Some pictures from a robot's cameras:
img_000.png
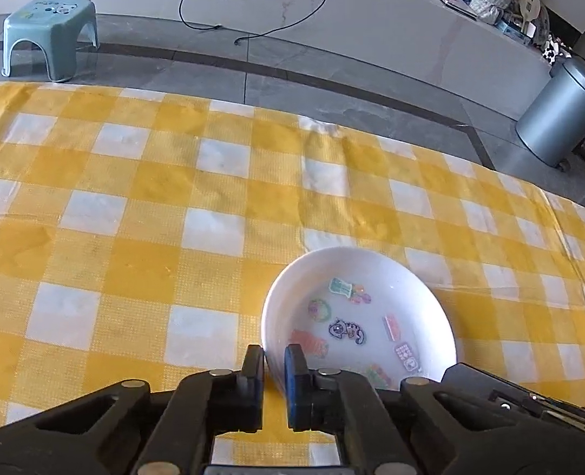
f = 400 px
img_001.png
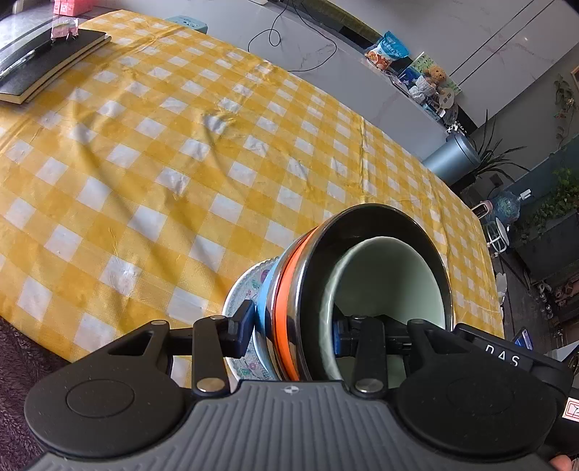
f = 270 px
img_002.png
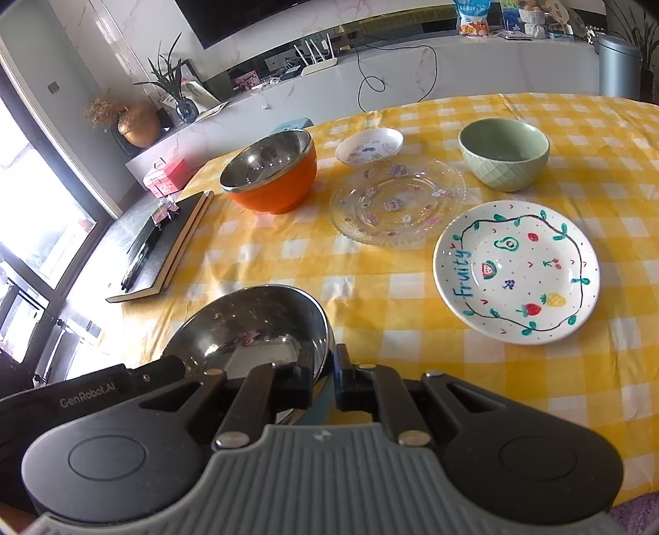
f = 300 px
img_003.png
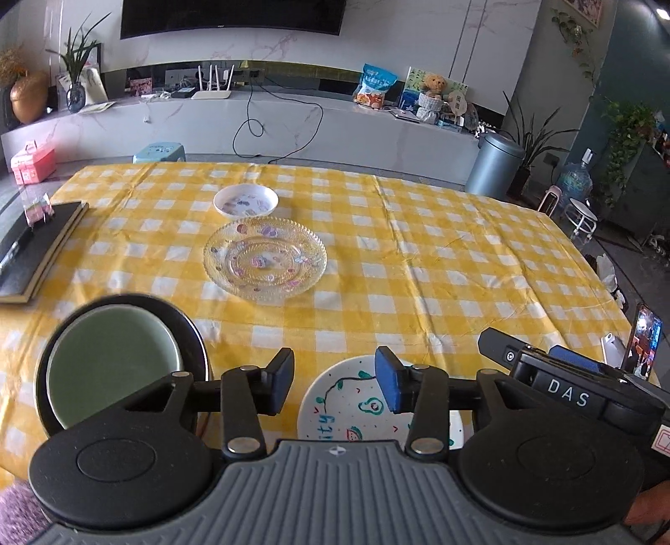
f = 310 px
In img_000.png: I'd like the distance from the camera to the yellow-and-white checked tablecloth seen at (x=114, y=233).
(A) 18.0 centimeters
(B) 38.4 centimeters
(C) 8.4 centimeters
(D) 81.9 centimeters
(A)
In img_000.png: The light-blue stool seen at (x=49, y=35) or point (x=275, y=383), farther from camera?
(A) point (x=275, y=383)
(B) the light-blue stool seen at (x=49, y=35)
(B)
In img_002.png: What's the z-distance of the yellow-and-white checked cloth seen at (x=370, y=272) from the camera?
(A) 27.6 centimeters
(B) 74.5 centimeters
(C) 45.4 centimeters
(A)
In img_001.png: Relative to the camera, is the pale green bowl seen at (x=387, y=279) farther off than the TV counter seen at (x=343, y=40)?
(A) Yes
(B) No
(B)
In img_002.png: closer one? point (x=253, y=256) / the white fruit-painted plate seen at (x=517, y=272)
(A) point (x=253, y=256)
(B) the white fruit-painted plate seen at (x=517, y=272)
(B)
